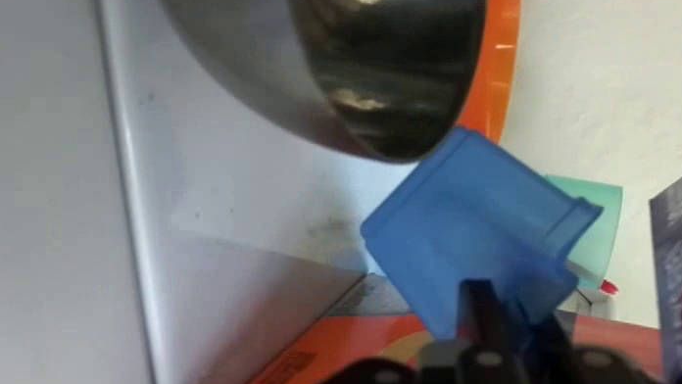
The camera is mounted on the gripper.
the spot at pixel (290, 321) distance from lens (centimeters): 32.1
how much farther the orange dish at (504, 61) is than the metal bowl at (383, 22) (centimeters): 26.4
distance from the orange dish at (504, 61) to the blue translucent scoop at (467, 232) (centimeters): 30.8
